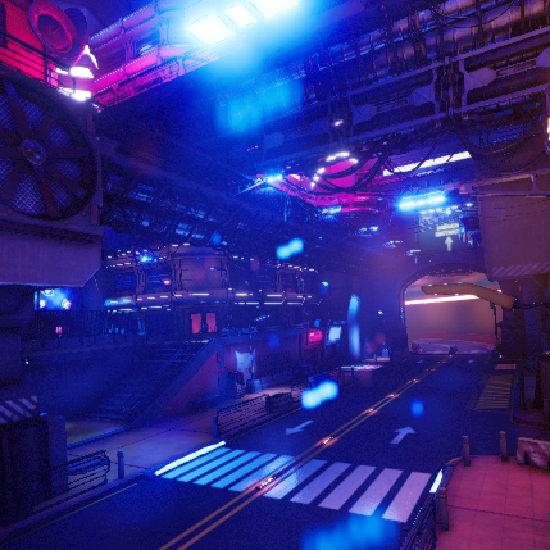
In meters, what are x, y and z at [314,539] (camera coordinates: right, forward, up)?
(1.09, 10.34, -7.10)

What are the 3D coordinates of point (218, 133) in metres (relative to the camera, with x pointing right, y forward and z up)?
(-3.18, 25.25, 8.13)

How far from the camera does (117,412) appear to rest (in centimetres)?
2622

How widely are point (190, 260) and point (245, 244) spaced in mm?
15426

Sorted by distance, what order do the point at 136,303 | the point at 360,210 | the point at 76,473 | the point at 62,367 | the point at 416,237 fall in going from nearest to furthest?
1. the point at 76,473
2. the point at 62,367
3. the point at 136,303
4. the point at 360,210
5. the point at 416,237

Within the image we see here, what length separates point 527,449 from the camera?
1362 centimetres

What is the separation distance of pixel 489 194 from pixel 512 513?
9443 mm

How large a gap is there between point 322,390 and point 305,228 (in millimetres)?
12331

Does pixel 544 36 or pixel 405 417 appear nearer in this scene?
pixel 544 36

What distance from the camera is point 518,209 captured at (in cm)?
1929

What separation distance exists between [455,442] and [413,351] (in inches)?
1549

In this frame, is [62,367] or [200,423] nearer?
[200,423]

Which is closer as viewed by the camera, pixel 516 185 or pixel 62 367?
pixel 516 185

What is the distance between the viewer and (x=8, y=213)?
11395mm

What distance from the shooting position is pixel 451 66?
58.3 feet

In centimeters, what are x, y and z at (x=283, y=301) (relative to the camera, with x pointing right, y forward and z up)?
(127, 4918, -343)

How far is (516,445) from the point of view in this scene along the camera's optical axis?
16219mm

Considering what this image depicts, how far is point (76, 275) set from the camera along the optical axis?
1378cm

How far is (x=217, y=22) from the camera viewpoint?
2666 millimetres

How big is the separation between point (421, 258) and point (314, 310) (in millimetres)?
16103

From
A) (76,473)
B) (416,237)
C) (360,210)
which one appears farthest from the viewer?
(416,237)

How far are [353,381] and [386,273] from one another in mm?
20751

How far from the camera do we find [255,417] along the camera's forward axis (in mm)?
23929
